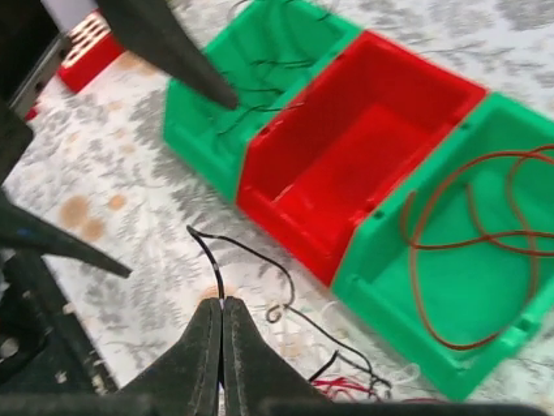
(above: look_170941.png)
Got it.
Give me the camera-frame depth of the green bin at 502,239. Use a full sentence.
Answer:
The depth of the green bin at 502,239 is 408 mm.
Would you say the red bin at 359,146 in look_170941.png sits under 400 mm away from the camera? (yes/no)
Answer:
No.
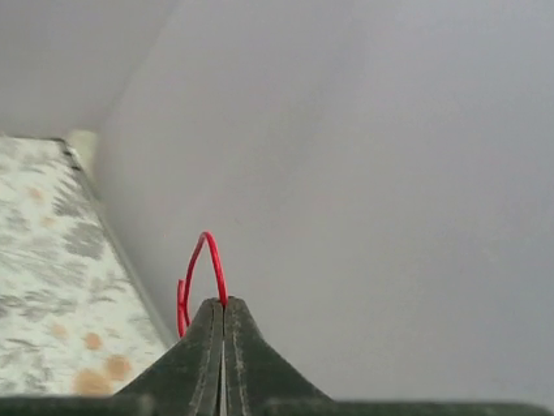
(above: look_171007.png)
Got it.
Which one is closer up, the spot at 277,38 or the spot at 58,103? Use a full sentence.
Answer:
Of the spot at 277,38 and the spot at 58,103, the lower depth value goes to the spot at 277,38.
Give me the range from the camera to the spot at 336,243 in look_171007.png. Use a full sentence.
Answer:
The camera is separated from the spot at 336,243 in look_171007.png by 518 mm.
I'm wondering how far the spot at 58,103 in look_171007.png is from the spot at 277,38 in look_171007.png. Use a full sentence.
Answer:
A straight line from the spot at 277,38 in look_171007.png to the spot at 58,103 in look_171007.png would be 317 mm long.
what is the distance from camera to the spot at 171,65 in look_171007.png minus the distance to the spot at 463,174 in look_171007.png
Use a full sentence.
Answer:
How much farther the spot at 171,65 in look_171007.png is than the spot at 463,174 in look_171007.png from the camera: 220 mm.
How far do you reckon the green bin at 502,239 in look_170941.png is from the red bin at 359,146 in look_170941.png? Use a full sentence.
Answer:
The distance separating the green bin at 502,239 in look_170941.png and the red bin at 359,146 in look_170941.png is roughly 148 mm.
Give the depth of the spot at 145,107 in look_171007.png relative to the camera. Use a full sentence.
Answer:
The depth of the spot at 145,107 in look_171007.png is 701 mm.
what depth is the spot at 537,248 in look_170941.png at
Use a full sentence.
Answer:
The image puts the spot at 537,248 in look_170941.png at a depth of 396 mm.
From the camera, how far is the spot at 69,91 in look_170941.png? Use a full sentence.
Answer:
The distance from the camera to the spot at 69,91 in look_170941.png is 648 mm.
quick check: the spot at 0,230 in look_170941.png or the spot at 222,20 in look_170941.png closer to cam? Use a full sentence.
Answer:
Between the spot at 0,230 in look_170941.png and the spot at 222,20 in look_170941.png, the one more in the foreground is the spot at 0,230 in look_170941.png.
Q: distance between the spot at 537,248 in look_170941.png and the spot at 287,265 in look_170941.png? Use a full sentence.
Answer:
A string stretched from the spot at 537,248 in look_170941.png to the spot at 287,265 in look_170941.png would measure 193 mm.
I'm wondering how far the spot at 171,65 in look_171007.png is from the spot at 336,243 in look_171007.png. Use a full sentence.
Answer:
The spot at 336,243 in look_171007.png and the spot at 171,65 in look_171007.png sit about 335 mm from each other.
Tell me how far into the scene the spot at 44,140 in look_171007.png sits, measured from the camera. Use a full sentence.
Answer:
The spot at 44,140 in look_171007.png is at a depth of 698 mm.
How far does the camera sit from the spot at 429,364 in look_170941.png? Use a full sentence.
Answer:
The distance between the lens and the spot at 429,364 in look_170941.png is 348 mm.
